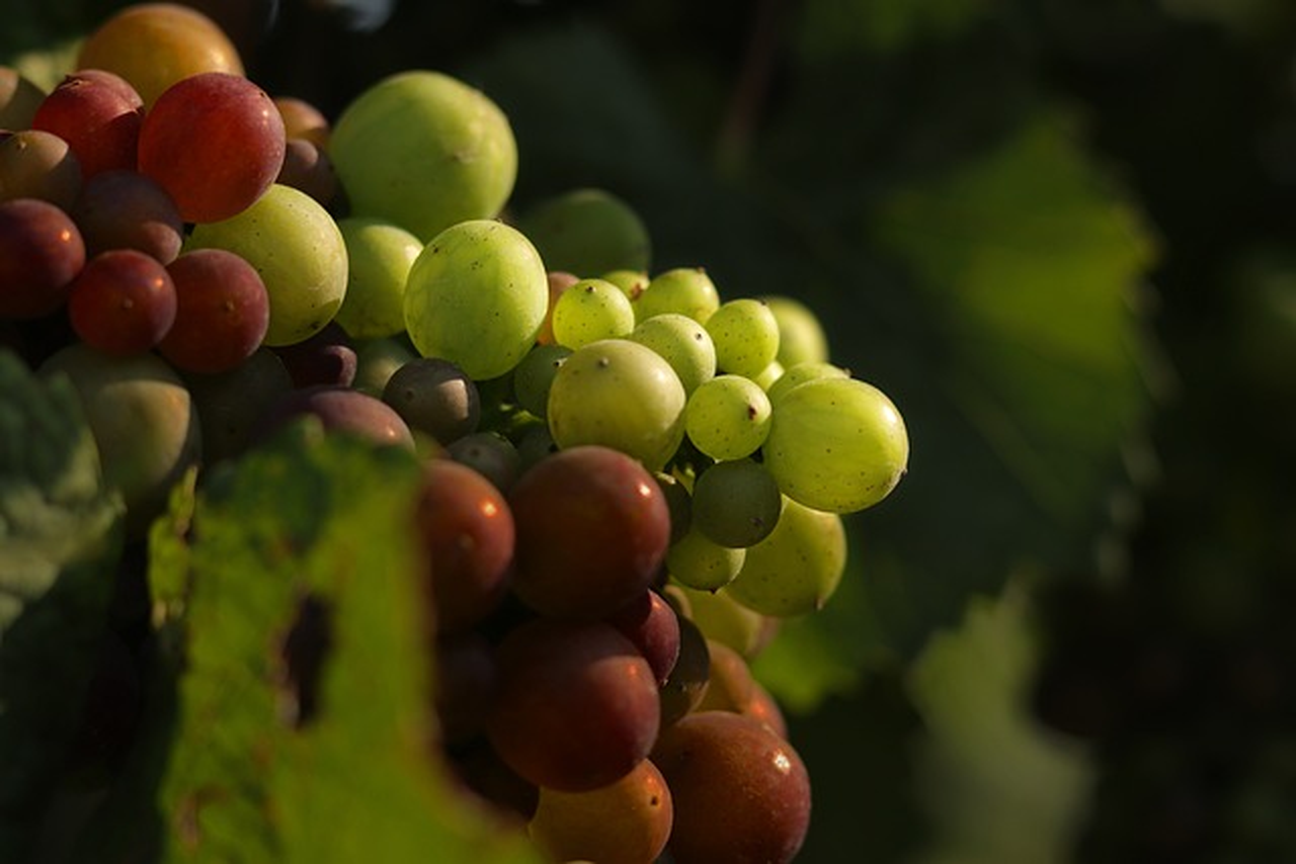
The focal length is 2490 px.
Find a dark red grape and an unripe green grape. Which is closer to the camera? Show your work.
Dark red grape: at (588, 533), depth ≈ 19.0 cm
Unripe green grape: at (476, 298), depth ≈ 21.1 cm
Comparison: 19.0 < 21.1
Closer: dark red grape
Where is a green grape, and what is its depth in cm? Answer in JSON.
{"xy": [286, 260], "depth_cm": 20.7}
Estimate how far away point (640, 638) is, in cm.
20.1
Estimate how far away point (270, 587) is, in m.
0.180
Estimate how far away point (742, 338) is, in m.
0.221
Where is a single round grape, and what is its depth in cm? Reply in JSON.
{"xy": [424, 152], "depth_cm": 23.4}
